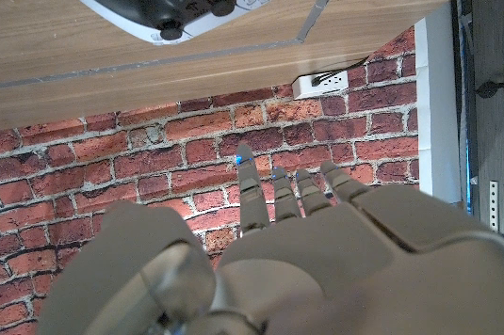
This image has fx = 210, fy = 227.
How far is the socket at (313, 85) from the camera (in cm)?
55.4
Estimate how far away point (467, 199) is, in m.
1.375
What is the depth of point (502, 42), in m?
1.144
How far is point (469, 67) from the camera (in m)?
1.315
